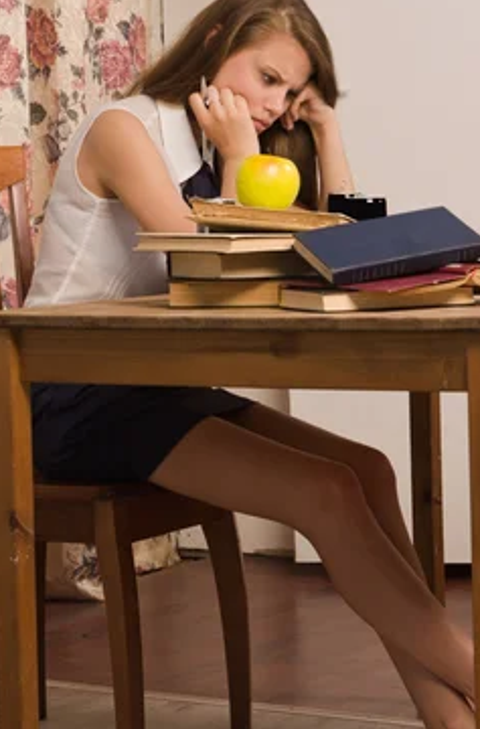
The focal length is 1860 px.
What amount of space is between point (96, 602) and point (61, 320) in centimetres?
190

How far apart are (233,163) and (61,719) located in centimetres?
90

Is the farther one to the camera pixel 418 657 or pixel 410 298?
pixel 418 657

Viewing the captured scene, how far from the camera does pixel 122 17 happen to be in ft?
13.5

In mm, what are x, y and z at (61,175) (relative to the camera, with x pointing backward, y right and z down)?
(-2606, -250, -265)

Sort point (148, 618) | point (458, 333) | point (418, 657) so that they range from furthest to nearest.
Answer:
point (148, 618)
point (418, 657)
point (458, 333)

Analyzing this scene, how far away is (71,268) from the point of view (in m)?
2.58

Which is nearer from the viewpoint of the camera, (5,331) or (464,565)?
(5,331)

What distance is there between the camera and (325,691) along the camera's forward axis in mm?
2986

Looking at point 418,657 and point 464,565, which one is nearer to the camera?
point 418,657

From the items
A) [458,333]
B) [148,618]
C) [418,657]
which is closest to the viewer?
[458,333]

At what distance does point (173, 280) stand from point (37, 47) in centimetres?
192

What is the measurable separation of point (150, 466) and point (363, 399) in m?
1.69

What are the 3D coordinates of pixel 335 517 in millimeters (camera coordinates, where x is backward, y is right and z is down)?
(-2299, 118, 189)

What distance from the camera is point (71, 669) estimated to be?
10.6 feet

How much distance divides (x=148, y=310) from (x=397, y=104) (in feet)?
6.66

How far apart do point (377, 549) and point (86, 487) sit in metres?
0.41

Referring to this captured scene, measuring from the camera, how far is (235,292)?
2.03 m

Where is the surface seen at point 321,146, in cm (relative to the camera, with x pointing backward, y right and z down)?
(-284, 12, -33)

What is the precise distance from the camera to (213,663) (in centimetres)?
322

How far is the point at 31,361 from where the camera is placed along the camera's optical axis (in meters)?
2.12

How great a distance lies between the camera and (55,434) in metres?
2.51

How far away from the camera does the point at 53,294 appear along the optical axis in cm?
259
